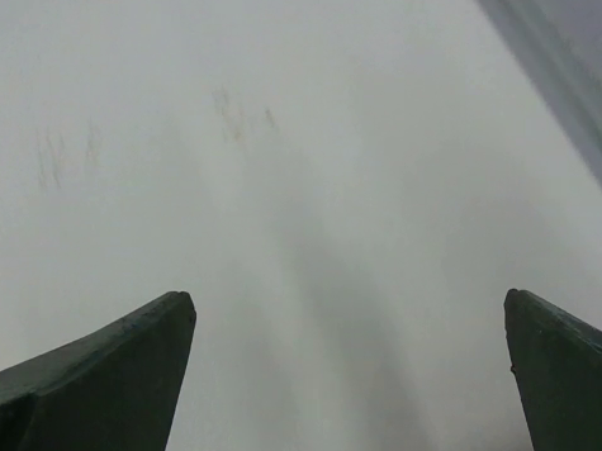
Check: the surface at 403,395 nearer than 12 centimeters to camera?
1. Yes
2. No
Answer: 2
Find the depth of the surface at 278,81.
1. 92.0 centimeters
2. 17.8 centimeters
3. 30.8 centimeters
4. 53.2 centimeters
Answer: 3
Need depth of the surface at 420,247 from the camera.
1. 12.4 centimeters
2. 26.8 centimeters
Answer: 2
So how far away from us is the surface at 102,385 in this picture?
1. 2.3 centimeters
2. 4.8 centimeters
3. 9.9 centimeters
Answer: 3
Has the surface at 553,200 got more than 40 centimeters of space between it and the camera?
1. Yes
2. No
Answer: 2
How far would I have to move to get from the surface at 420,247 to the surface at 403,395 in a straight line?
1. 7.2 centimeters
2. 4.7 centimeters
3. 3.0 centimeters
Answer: 1
